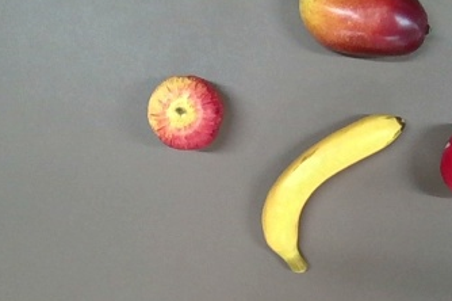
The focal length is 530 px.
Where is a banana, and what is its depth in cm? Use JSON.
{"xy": [317, 185], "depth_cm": 52.9}
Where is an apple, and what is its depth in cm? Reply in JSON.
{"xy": [187, 113], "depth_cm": 48.9}
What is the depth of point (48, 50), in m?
0.541
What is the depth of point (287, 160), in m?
0.558
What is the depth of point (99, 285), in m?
0.602
